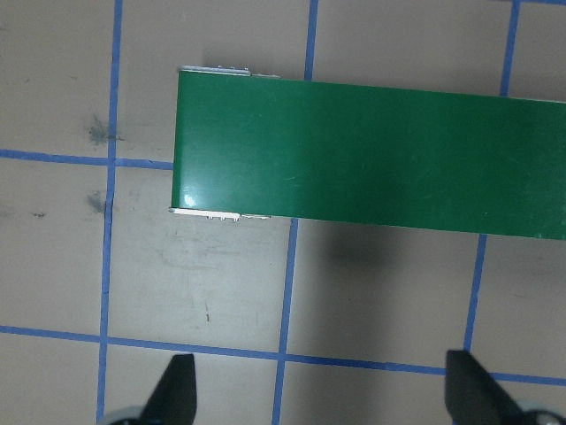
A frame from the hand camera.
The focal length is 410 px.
In camera coordinates, the point at (x=500, y=243) has a depth of fifty-two centimetres.
From the camera's viewpoint, the closer of the point at (x=416, y=165) and the point at (x=133, y=25) is the point at (x=416, y=165).
From the point at (x=416, y=165) to the point at (x=79, y=93) it is forty-two centimetres.
In this image, the depth of the point at (x=79, y=93) is roughly fifty-two centimetres.
The point at (x=87, y=169) and the point at (x=432, y=42) are forty-six centimetres apart.
